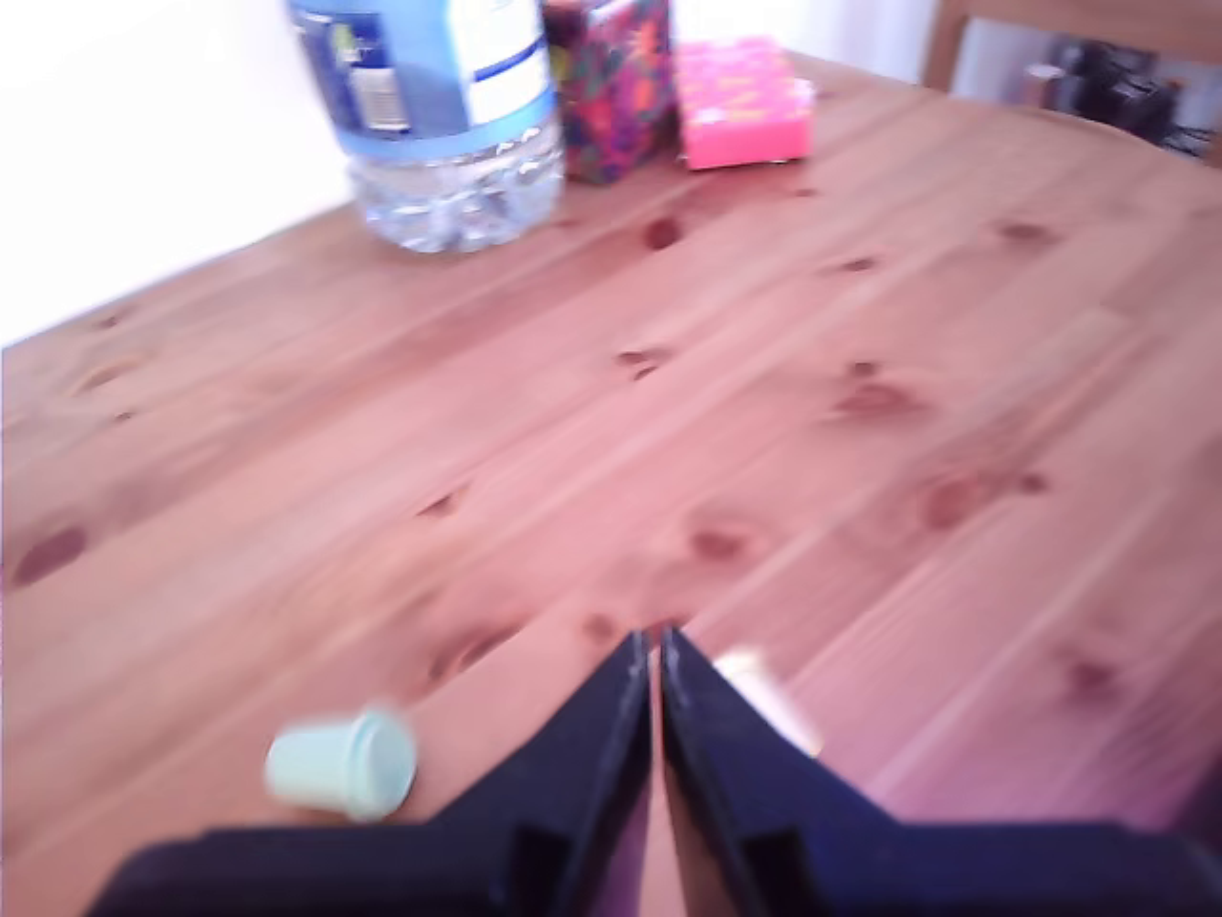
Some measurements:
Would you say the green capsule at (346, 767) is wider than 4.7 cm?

nope

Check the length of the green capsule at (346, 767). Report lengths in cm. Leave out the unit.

5.2

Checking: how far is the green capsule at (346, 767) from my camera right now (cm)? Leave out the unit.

29.2

